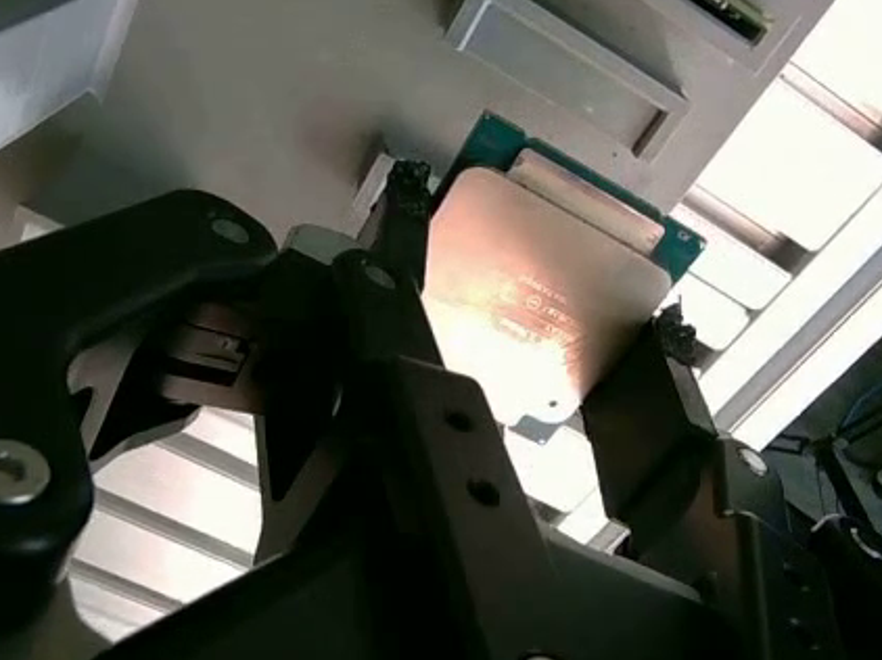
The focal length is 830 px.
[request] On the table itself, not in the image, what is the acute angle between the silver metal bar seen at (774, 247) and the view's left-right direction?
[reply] 29 deg
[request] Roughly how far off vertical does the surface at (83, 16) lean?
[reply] 1 deg
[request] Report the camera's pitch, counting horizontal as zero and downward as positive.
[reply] 56 deg
